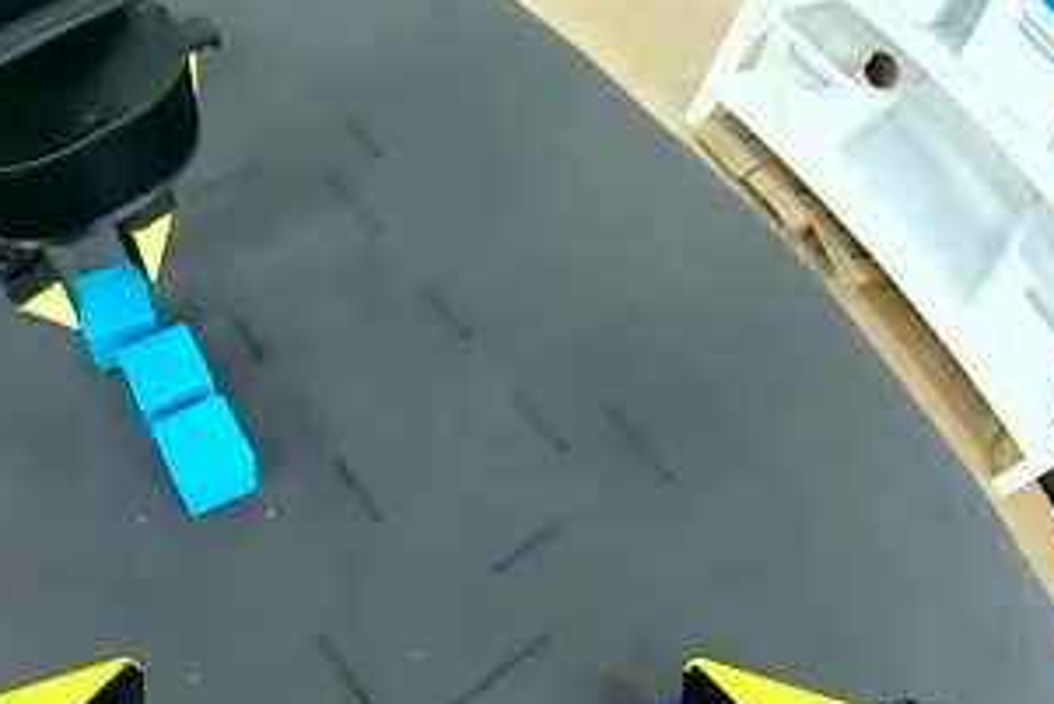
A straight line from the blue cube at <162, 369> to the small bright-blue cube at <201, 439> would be 35 millimetres long.
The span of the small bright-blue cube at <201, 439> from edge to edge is 31 millimetres.
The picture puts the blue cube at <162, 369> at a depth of 271 millimetres.
